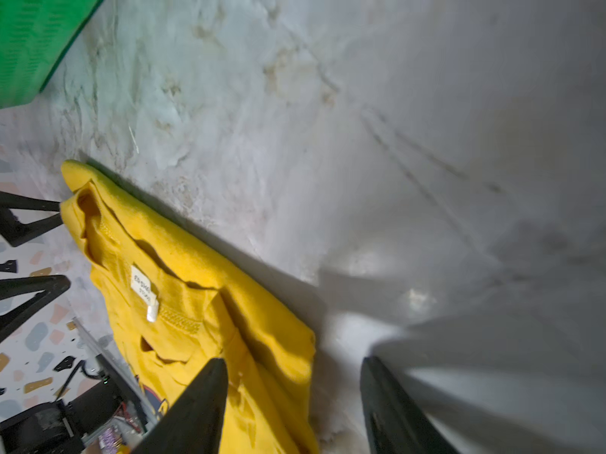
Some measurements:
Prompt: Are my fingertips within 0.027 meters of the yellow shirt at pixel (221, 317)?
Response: no

